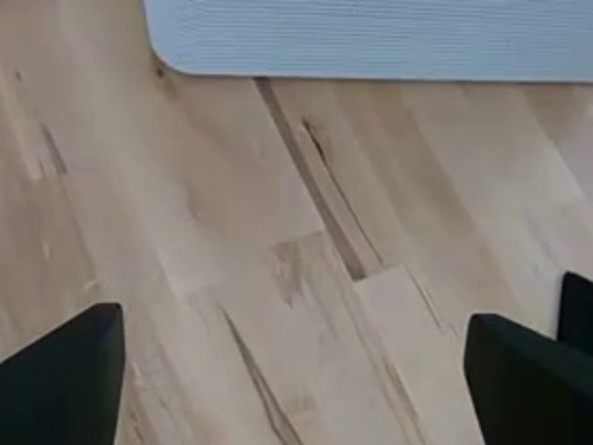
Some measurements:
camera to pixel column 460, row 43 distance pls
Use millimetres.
Approx. 393 mm
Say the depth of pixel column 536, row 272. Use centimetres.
Approx. 39.8 cm
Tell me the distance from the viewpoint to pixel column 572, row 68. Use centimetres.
Approx. 45.0 cm
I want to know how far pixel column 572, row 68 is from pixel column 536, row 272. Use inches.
Approx. 5.6 in
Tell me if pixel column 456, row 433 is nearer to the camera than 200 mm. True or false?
False
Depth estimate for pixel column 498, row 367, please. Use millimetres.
Approx. 100 mm
